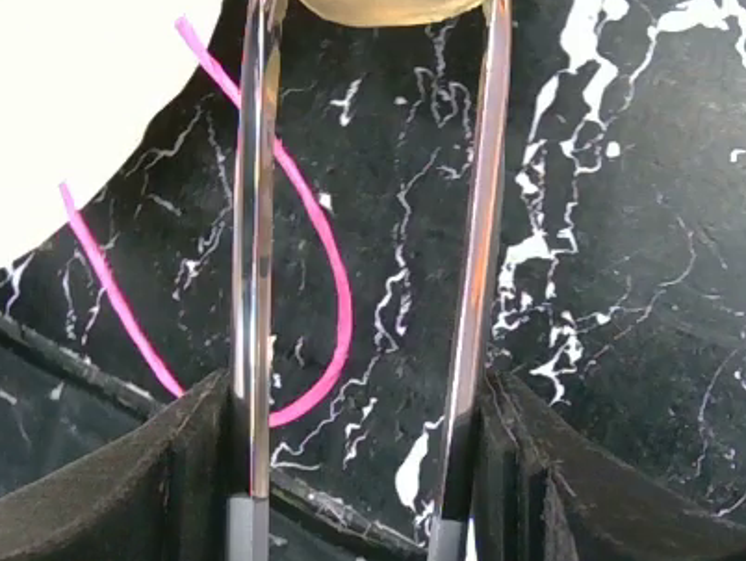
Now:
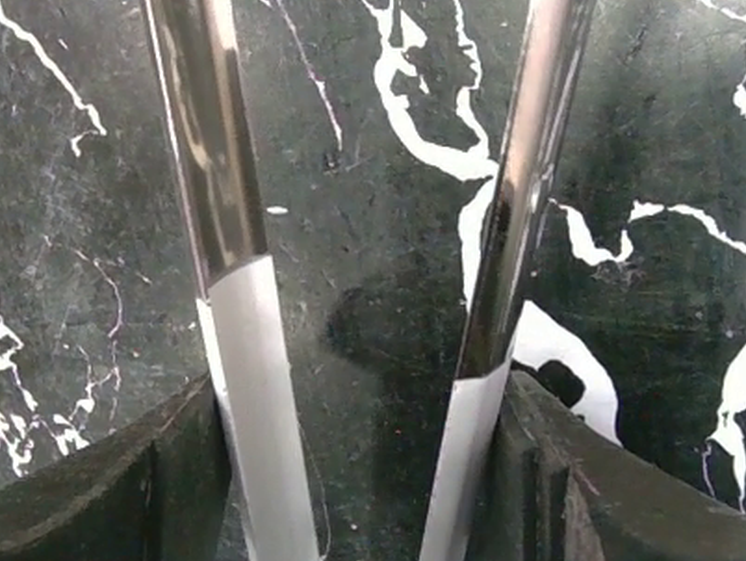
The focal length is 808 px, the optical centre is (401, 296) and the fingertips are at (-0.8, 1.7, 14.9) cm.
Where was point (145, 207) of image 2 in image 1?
out of view
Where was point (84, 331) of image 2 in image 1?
[641, 271]
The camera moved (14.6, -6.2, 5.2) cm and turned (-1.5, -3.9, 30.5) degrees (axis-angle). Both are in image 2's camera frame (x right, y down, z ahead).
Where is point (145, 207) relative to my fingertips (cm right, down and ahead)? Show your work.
Match in image 1: out of view, so can't triangulate
Estimated depth ≈ 17.1 cm
Right of the camera = (x - centre x) × depth / focal length = (145 - 401) × 17.1 / 808 = -5.4 cm
Down from the camera = (y - centre y) × depth / focal length = (207 - 296) × 17.1 / 808 = -1.9 cm
From the fingertips = (right, down, depth) - fingertips = (-5.4, -1.9, 17.1) - (-0.8, 1.7, 14.9) = (-4.6, -3.6, 2.2) cm
Between the fingers? no
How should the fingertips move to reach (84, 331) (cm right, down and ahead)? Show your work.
Match in image 1: (641, 271)
Lens distortion: small
With the camera's turn undone = (641, 271) rotated by (1.5, 3.9, -30.5) degrees = (647, 114)
Parallax in x = 647 - 84 = 563 px
Pixels from centre = 647 - 401 = 246 px
Depth = (focal length × move right - pixels from centre × move ahead) / parallax = (808 × 14.6 - 246 × 5.2) / 563 = (11796.8 - 1279.2) / 563 = 10517.6 / 563 = 18.7 cm
Right of the camera = (x - centre x) × depth / focal length = (84 - 401) × 18.7 / 808 = -7.3 cm
Down from the camera = (y - centre y) × depth / focal length = (331 - 296) × 18.7 / 808 = 0.8 cm
From the fingertips = (right, down, depth) - fingertips = (-7.3, 0.8, 18.7) - (-0.8, 1.7, 14.9) = (-6.5, -0.9, 3.8) cm
Between the fingers? no
